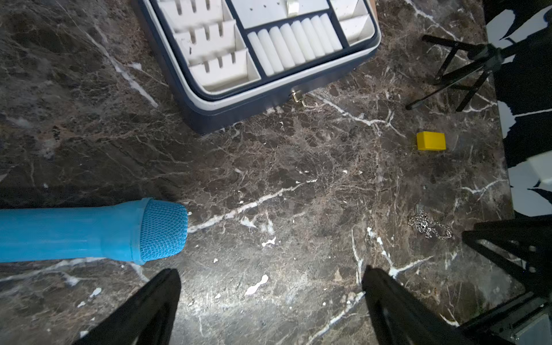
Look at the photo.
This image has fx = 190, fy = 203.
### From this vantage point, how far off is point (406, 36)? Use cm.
36.7

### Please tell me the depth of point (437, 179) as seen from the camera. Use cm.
35.8

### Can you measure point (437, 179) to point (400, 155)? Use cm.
10.3

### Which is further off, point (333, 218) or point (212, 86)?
point (333, 218)

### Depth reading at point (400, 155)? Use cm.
32.8

